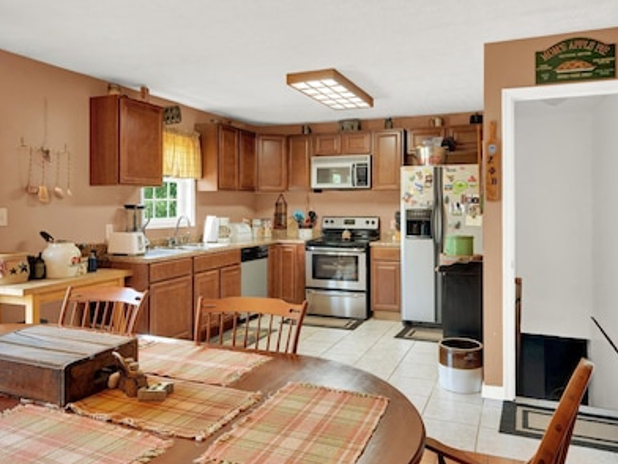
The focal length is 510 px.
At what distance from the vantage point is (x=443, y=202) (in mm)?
5214

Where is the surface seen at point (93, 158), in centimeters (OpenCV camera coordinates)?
(-178, -61, 410)

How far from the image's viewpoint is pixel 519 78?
3241 mm

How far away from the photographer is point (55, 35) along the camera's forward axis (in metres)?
3.04

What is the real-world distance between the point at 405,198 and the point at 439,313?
1232 mm

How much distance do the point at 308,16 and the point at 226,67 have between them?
3.92 ft

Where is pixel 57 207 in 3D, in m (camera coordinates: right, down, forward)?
(-1.94, -0.19, 3.84)

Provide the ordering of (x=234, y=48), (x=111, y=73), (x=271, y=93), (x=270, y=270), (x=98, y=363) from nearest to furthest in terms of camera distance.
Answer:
(x=98, y=363)
(x=234, y=48)
(x=111, y=73)
(x=271, y=93)
(x=270, y=270)

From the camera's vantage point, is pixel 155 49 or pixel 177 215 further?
pixel 177 215

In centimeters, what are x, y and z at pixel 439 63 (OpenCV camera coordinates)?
(97, -126, 378)

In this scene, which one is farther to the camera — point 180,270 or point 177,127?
point 177,127

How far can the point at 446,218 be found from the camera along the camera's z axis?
520 centimetres

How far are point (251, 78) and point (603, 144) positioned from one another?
3.13 meters

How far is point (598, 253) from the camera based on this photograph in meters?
4.82

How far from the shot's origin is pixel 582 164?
4.99 metres

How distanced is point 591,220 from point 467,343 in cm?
223

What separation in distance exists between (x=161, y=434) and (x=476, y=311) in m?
3.42

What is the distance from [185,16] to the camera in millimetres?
2765

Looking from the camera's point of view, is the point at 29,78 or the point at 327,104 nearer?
the point at 29,78

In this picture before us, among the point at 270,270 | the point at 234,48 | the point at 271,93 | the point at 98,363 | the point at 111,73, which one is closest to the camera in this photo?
the point at 98,363

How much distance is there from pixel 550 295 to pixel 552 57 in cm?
282

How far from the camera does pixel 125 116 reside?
4.06 m

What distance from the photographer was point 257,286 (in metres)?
5.73
